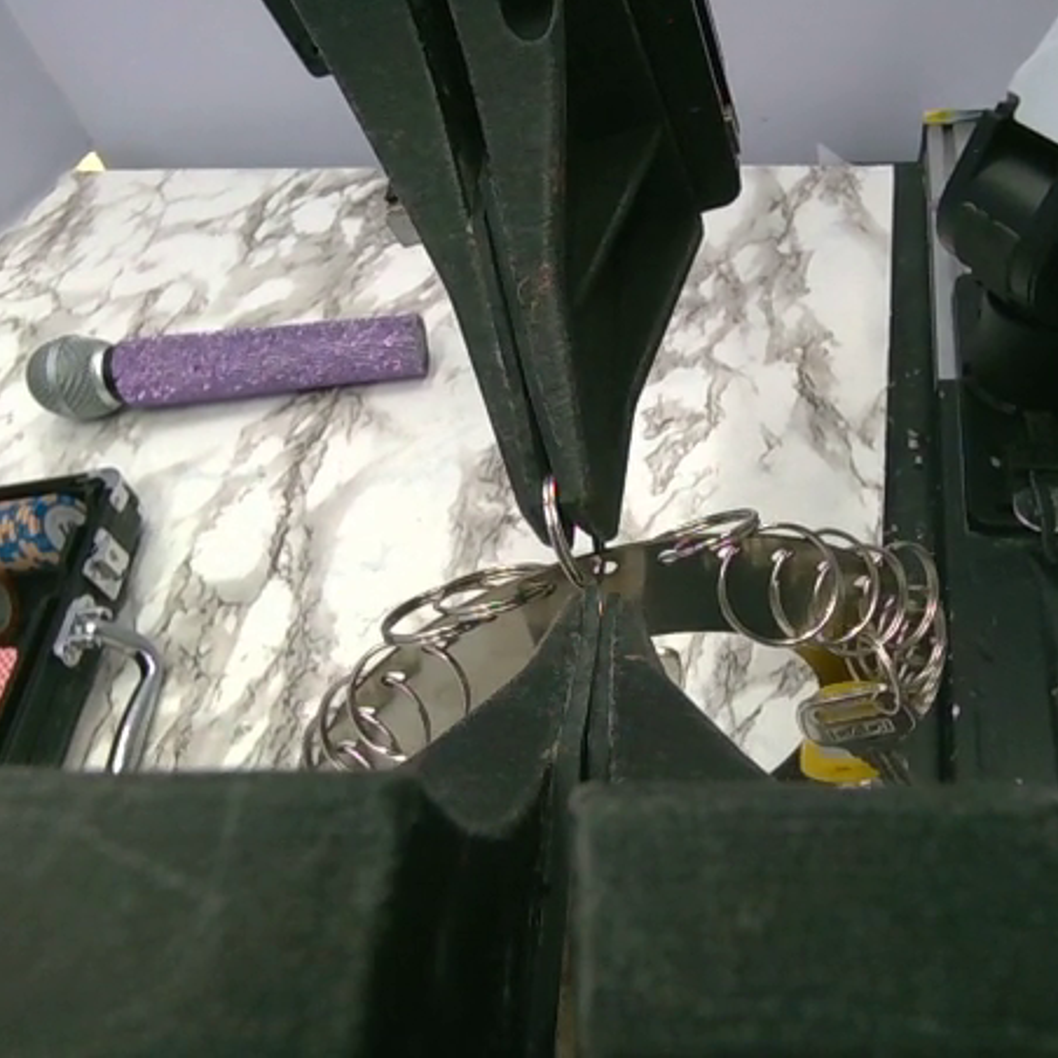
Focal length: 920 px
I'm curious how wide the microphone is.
4.0 centimeters
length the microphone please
23.7 centimeters
